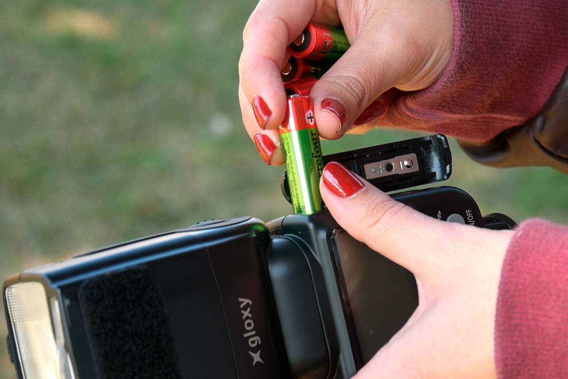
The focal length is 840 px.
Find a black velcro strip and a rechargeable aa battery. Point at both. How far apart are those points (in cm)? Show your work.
Black velcro strip: at (128, 325), depth ≈ 28.3 cm
Rechargeable aa battery: at (301, 154), depth ≈ 33.9 cm
Difference in the image plane ≈ 8.5 cm
Depth difference = 33.9 − 28.3 = 5.6 cm
Straight-line distance = √(difference in the image plane² + depth difference²) = √(8.5² + 5.6²) = 10.2 cm
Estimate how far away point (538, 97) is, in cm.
42.7
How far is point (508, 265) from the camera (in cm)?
27.6
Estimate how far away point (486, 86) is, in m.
0.413
